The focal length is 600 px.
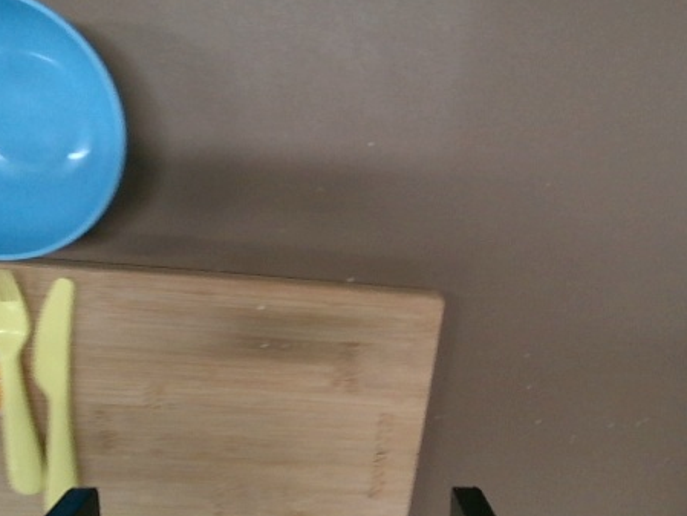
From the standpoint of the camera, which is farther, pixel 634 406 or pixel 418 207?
pixel 634 406

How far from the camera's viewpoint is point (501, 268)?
1.285 feet

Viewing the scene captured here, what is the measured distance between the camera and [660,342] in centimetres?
41.9

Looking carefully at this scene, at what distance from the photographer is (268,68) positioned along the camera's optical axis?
0.343m

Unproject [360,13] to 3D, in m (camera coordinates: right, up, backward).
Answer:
(0.009, 0.139, -0.341)

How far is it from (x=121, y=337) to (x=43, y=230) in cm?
8.3

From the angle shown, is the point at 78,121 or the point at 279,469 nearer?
the point at 78,121

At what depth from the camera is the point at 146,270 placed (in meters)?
0.360

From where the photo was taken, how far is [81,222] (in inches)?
12.15

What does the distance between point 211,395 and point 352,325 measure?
103mm

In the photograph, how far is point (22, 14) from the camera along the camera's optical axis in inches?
11.25

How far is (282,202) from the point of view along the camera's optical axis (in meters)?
0.365

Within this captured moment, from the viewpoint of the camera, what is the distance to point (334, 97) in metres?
0.352

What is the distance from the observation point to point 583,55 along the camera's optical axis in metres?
0.362

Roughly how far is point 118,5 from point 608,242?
332 millimetres

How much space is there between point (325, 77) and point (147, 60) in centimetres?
10.2

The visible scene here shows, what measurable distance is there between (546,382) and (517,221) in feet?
0.390

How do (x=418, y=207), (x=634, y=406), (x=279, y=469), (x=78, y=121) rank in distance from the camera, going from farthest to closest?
(x=634, y=406) → (x=279, y=469) → (x=418, y=207) → (x=78, y=121)

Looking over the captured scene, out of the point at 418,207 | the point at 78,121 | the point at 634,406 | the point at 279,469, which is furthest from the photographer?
the point at 634,406

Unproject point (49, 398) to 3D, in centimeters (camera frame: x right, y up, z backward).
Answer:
(-18.8, -9.0, -36.6)

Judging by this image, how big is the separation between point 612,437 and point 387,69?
307mm

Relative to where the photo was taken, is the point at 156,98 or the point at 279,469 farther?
the point at 279,469

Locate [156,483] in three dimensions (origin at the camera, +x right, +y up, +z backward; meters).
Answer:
(-0.127, -0.153, -0.392)
